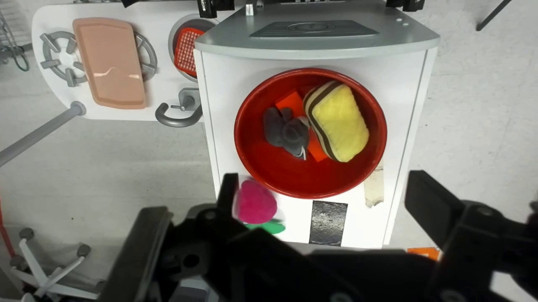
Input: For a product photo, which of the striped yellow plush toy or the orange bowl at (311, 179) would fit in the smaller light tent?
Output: the striped yellow plush toy
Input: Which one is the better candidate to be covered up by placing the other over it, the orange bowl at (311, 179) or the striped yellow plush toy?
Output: the striped yellow plush toy
